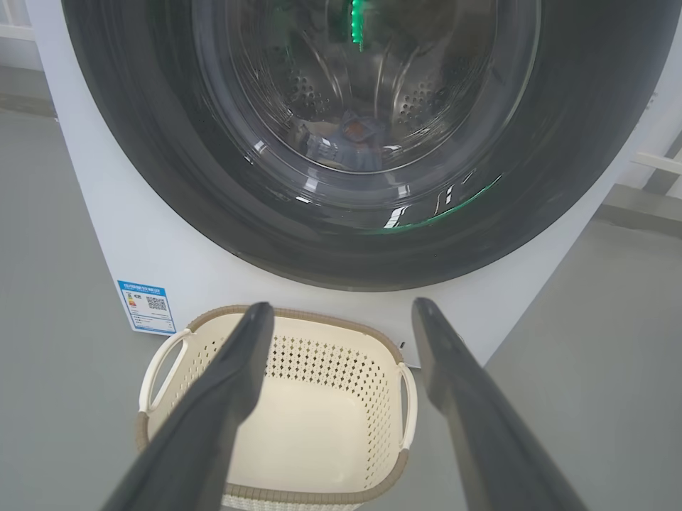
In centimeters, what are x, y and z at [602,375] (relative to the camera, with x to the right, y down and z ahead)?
(49.7, 23.0, 64.3)

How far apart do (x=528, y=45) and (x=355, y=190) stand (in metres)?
0.207

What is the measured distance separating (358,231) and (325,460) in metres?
0.317

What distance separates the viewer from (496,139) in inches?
13.02

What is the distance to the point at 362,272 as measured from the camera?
0.394 m

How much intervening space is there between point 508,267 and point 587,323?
48.8cm

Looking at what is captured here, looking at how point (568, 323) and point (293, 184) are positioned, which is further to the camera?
point (568, 323)

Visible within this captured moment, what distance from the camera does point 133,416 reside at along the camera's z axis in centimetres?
47.2

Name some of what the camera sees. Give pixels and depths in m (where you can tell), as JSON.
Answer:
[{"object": "perforated steel drum", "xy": [424, 100]}, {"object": "green glint", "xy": [452, 206], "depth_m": 0.356}]

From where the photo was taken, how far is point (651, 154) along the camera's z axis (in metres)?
1.204

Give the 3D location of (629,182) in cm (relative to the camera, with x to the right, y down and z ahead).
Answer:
(113.2, -28.8, 130.6)

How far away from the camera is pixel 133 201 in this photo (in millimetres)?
393

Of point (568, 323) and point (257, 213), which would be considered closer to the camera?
point (257, 213)

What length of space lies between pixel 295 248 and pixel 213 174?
11.1 cm

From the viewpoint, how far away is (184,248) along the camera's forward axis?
1.417ft

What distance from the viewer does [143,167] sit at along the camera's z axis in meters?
0.332

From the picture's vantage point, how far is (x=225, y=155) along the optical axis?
34.5cm
